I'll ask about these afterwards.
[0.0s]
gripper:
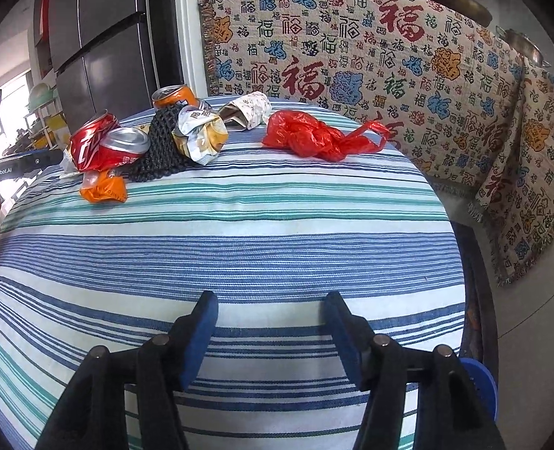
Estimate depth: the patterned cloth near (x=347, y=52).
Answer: 0.435m.
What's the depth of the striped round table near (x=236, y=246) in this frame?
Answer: 0.156m.
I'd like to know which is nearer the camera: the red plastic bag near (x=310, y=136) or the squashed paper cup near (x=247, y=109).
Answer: The red plastic bag.
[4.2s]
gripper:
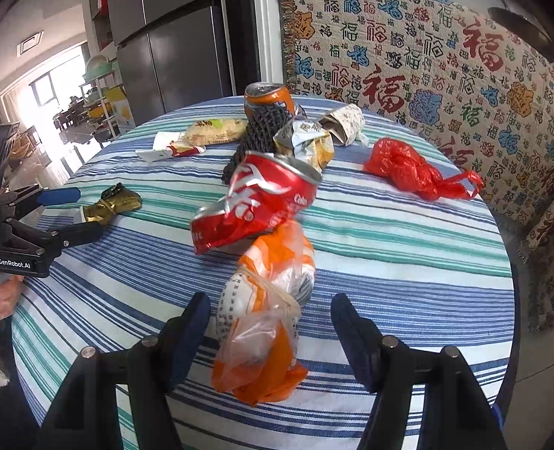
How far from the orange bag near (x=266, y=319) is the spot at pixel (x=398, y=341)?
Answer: 0.054m.
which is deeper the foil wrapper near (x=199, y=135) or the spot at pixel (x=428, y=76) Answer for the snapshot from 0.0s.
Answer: The spot at pixel (x=428, y=76).
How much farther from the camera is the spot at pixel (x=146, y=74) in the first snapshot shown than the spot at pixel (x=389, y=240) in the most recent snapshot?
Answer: 0.390m.
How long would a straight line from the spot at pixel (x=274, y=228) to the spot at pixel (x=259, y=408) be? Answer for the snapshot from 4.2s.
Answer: 0.106m.
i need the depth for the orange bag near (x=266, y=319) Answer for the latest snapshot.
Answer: 0.086m.
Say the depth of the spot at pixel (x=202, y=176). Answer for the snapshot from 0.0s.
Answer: 0.215m.
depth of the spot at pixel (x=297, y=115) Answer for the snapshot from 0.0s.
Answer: 0.229m.
